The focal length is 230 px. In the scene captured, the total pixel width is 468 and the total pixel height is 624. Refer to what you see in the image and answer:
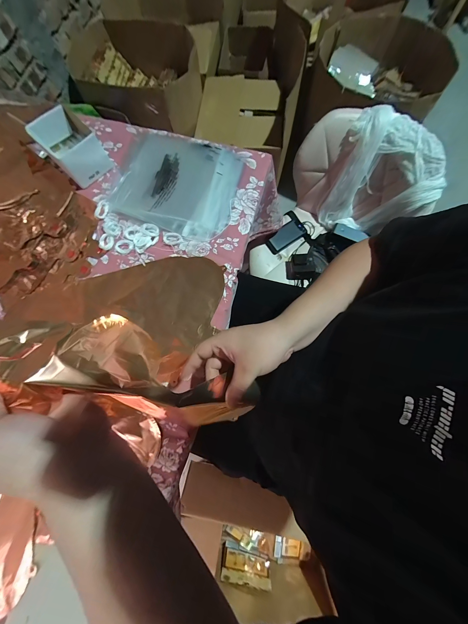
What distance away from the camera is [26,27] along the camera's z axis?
86.3cm

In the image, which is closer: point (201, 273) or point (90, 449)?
point (90, 449)

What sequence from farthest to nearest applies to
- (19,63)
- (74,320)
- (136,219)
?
(19,63), (136,219), (74,320)

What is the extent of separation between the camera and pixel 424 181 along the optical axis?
61.6 centimetres

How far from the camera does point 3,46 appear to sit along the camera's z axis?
80.7 cm

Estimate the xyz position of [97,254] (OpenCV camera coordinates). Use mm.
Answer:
(-285, -120, 478)

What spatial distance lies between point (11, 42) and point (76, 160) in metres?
0.900

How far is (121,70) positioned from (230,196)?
4.055 feet

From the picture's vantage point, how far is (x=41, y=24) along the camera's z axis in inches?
36.09

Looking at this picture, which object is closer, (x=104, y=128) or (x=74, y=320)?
(x=74, y=320)

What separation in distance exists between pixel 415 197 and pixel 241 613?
4.711 feet

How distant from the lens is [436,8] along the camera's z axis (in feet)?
3.957

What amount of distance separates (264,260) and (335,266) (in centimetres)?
46.6

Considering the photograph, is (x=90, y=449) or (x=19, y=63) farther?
(x=19, y=63)

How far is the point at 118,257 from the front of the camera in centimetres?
47.5

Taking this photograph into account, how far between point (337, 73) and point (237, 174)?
3.280 feet

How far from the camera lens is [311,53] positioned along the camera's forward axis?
3.679ft

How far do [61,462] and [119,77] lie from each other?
63.89 inches

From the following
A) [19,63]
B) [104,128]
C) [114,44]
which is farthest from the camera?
[114,44]

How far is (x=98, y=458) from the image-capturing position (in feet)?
0.676

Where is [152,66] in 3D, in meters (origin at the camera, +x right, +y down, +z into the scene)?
(-0.409, -1.232, 1.147)

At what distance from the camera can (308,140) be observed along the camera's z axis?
678 millimetres

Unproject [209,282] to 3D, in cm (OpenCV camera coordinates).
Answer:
(-4.8, -5.7, 44.5)
